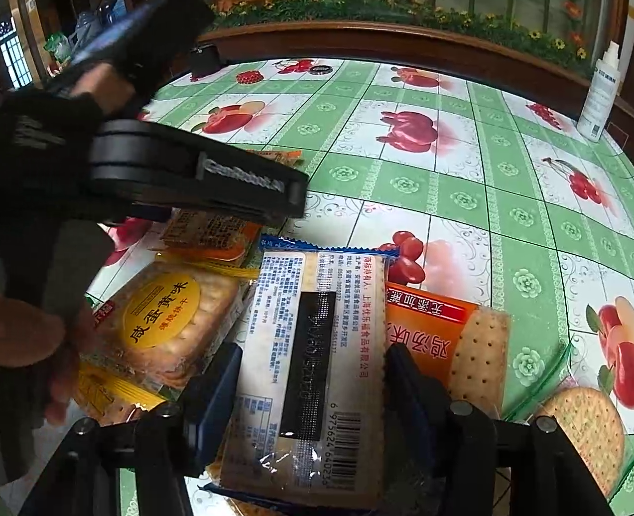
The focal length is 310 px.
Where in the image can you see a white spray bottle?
[599, 91]

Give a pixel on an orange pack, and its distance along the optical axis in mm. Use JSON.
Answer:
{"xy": [443, 336], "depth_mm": 126}

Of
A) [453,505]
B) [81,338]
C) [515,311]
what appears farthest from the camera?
[515,311]

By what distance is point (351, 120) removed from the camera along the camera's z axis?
0.299 m

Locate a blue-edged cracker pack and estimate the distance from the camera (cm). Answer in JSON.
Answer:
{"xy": [318, 301], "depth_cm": 12.4}

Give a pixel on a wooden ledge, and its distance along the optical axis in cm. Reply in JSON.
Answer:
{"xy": [393, 42], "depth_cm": 85.5}

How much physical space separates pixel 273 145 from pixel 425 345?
0.225 m

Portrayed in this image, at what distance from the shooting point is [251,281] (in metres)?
0.167

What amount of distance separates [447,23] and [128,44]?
1.163m

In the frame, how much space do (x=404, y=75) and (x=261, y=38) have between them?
2.873 ft

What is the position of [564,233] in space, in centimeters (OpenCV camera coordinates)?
(20.1, -2.2, 19.0)

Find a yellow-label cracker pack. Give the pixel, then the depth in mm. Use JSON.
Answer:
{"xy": [169, 326], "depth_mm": 125}

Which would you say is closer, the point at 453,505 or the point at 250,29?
the point at 453,505

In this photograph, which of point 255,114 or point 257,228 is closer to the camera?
point 257,228

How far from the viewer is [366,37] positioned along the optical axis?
868 millimetres

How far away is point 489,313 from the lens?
131 mm

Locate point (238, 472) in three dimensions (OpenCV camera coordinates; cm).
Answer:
(-2.7, 7.3, 8.4)

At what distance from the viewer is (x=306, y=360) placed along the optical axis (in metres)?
0.109

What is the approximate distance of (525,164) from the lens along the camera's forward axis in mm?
247

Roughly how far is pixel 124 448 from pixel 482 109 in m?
0.448

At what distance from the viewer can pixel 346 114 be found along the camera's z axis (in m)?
0.309

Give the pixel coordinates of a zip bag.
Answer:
[587, 430]

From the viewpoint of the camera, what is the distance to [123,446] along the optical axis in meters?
0.059
